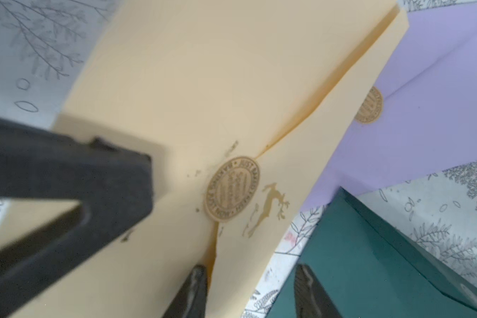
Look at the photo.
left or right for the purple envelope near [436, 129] right
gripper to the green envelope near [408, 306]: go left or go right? right
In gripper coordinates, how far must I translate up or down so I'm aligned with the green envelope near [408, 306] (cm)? down 9
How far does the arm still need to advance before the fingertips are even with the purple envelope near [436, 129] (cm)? 10
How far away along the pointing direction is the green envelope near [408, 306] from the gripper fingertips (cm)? 4
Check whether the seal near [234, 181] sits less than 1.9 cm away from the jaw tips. no
